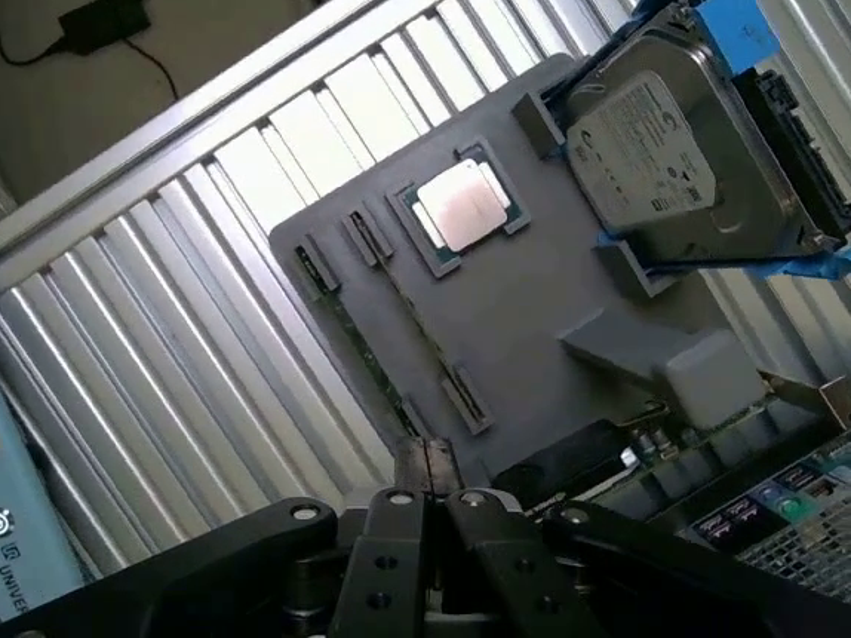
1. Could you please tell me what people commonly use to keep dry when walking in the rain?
An umbrella or a raincoat
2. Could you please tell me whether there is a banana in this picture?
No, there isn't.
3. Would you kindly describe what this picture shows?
A black robotic gripper is positioned over a grey holder with computer parts on it, resting on a ridged metal surface.
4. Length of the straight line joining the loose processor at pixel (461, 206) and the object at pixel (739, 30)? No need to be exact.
0.16 meters
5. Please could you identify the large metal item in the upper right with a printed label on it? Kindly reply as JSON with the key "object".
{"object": "hard drive"}
